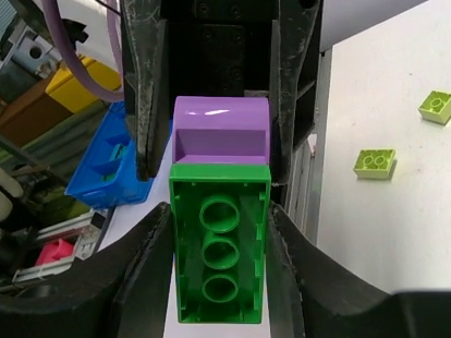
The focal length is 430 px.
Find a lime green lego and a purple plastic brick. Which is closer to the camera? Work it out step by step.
Lime green lego: at (374, 163), depth ≈ 52.8 cm
Purple plastic brick: at (219, 130), depth ≈ 13.8 cm
Depths: 13.8 < 52.8
Closer to the camera: purple plastic brick
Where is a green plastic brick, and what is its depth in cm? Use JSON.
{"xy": [219, 200], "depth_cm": 13.6}
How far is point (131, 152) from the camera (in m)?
0.881
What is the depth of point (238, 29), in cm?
20.5
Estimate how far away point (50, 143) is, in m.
3.927
